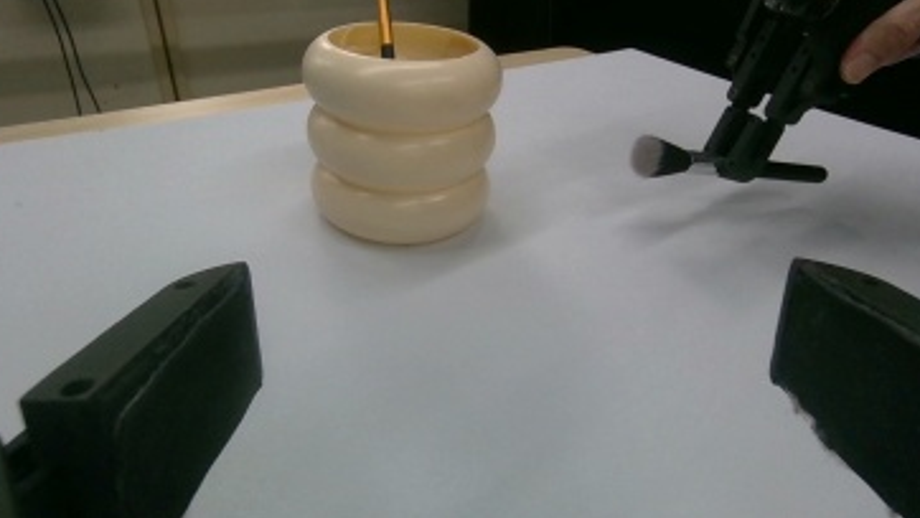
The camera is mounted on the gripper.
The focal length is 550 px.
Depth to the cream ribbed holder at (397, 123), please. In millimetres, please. Roughly 258 mm.
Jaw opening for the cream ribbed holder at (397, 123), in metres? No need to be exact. Roughly 0.10 m.
